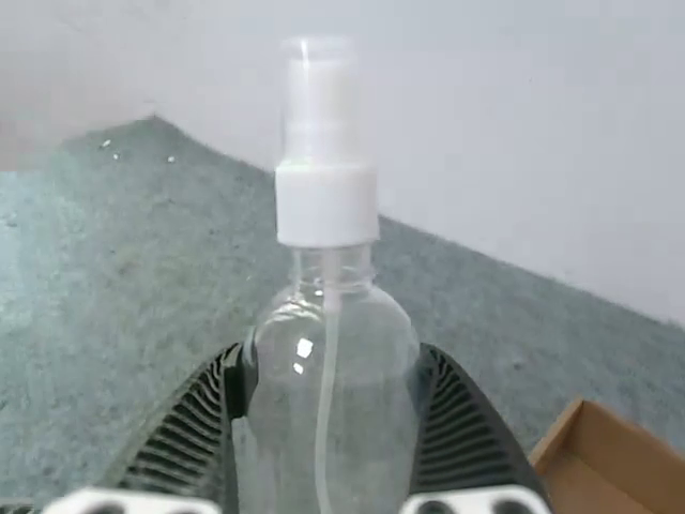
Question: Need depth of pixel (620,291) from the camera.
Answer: The camera sees pixel (620,291) at a depth of 51.0 centimeters.

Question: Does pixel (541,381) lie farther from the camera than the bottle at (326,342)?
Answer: yes

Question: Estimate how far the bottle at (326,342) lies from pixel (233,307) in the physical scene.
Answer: Taking depth into account, pixel (233,307) and the bottle at (326,342) are 37.9 centimeters apart.

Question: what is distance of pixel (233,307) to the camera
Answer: The z-distance from the camera to pixel (233,307) is 47.5 centimeters.

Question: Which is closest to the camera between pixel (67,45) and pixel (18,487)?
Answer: Of pixel (18,487) and pixel (67,45), the one nearer the lens is pixel (18,487).

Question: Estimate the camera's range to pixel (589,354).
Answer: From the look of it, pixel (589,354) is 47.9 centimeters from the camera.

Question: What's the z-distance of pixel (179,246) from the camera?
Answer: From the look of it, pixel (179,246) is 54.7 centimeters from the camera.

